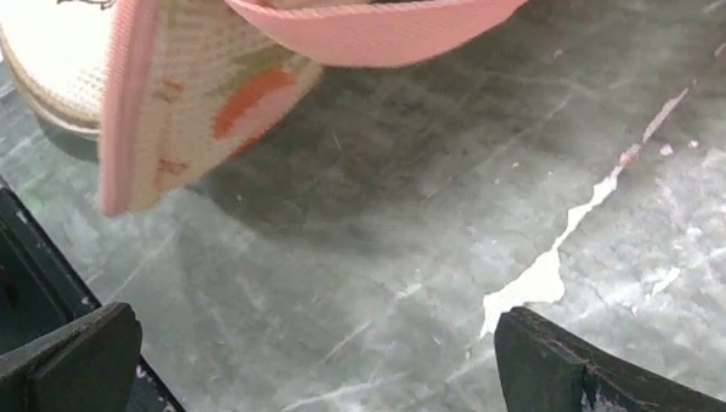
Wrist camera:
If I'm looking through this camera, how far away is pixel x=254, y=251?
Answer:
~26.7 centimeters
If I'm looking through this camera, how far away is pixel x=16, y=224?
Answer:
~32.2 centimeters
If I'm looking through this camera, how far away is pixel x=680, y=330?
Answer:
~20.1 centimeters
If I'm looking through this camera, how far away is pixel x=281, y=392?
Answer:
~23.7 centimeters
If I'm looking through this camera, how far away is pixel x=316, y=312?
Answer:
~24.6 centimeters
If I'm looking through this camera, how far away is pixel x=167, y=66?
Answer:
~18.1 centimeters
